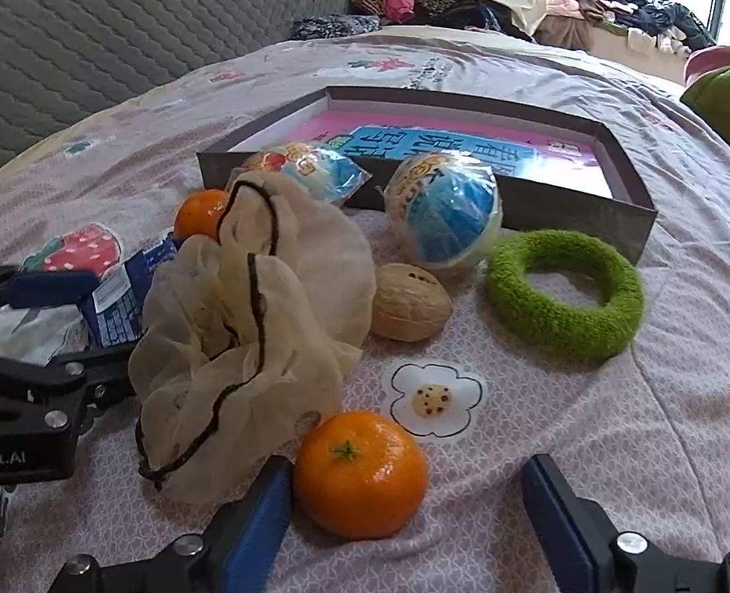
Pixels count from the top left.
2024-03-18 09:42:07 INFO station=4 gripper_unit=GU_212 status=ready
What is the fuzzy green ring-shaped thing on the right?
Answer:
It looks like a fuzzy green hair tie.
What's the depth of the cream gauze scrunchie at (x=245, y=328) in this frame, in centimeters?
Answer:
11.6cm or so.
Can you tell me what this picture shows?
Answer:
A robot gripper is over a patterned bed cover scattered with small items, including fruit, a nut, hair ties and wrapped balls, in front of a shallow open box.
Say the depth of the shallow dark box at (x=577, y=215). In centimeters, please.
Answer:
20.3cm, roughly.
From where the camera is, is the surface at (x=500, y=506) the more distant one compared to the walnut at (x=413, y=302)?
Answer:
No.
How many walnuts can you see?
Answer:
There is one walnut.
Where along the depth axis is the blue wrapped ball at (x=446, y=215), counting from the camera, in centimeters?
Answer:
It's about 15.2cm away.
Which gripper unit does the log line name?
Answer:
The log line names gripper unit GU_212.
